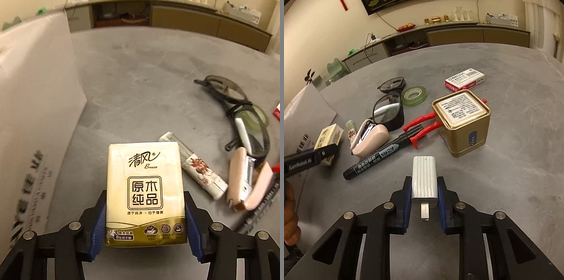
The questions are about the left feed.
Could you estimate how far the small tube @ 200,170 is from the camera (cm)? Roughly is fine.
14

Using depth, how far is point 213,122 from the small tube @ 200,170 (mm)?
77

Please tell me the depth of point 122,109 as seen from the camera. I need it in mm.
195

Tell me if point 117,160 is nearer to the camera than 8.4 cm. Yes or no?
no

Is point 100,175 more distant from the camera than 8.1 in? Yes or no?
no

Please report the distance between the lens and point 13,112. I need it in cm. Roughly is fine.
8

